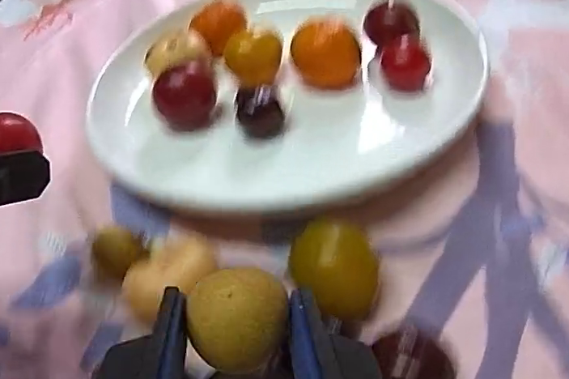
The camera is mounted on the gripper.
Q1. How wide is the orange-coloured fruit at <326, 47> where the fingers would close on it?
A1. ~4.5 cm

